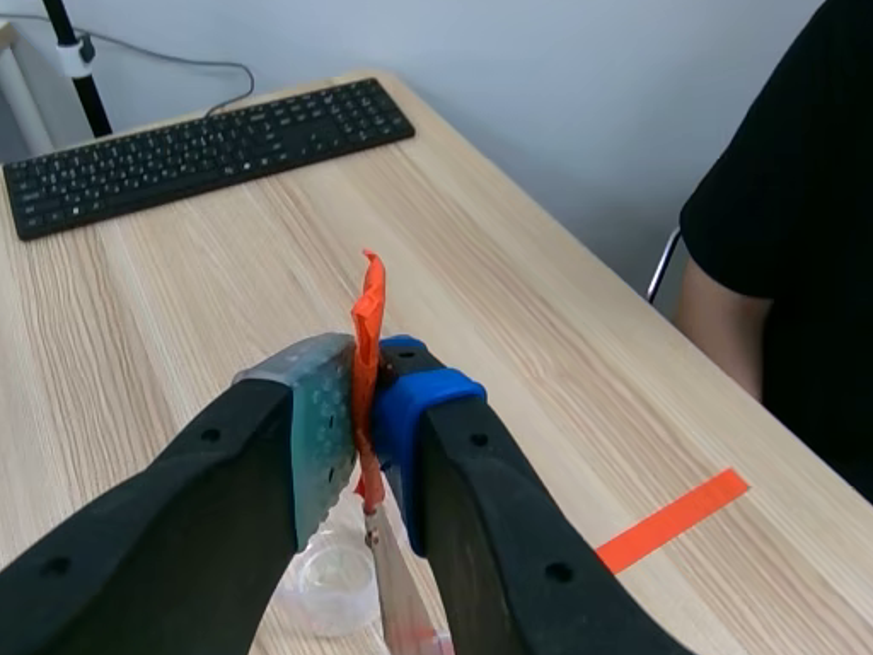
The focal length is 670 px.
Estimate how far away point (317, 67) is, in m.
0.88
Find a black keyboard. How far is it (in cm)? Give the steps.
Position in the image: (115, 178)
Endpoints: (11, 203), (399, 109)
Size in the image = √((399 - 11)² + (203 - 109)²) = 399 px
Actual size ≈ 41.9 cm
Depth = focal length · actual size / size in the image = 670 · 41.9 / 399 = 70.4 cm
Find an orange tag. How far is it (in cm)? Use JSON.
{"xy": [364, 444], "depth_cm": 13.0}
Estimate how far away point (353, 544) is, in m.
0.45
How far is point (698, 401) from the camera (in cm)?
53.1
